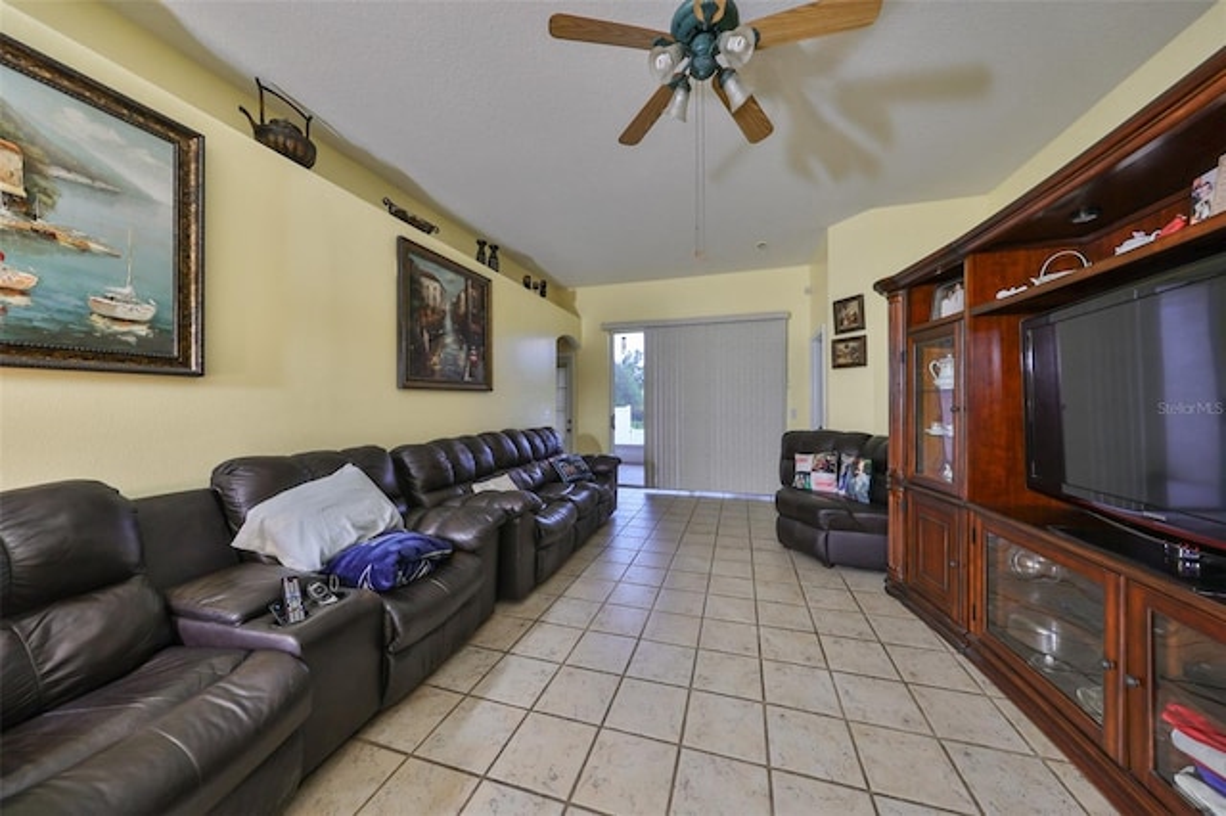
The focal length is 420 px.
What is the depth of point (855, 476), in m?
3.39
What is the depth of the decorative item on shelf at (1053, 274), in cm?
201.0
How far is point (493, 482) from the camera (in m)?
3.28
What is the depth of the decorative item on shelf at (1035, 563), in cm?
178.7
